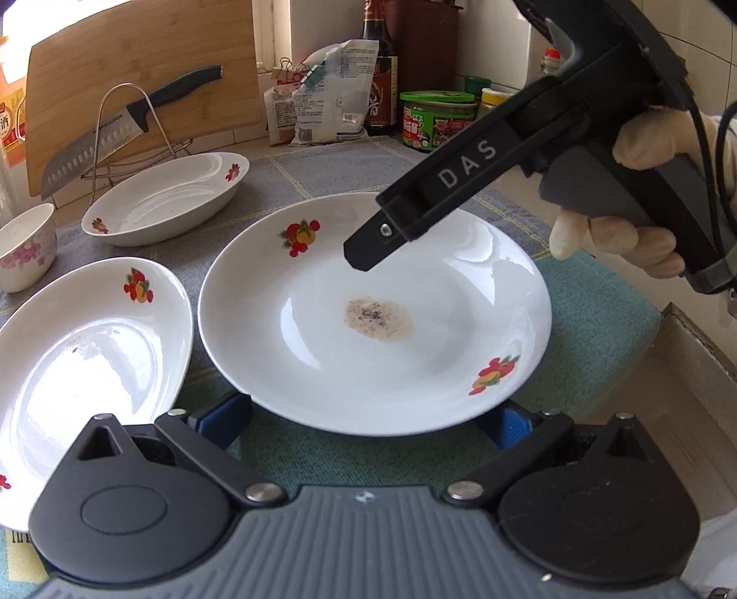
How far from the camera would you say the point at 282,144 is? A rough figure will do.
Around 46 cm.
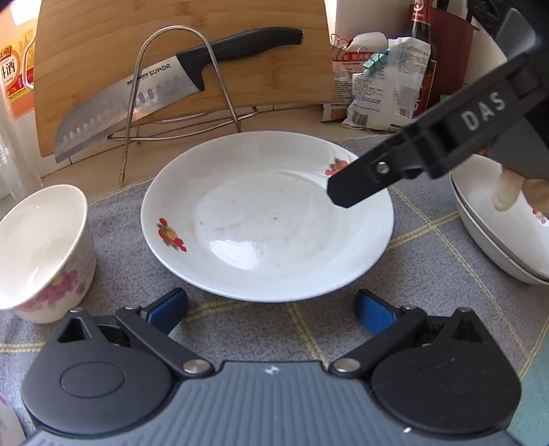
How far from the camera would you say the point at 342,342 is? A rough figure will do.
Around 13 cm.
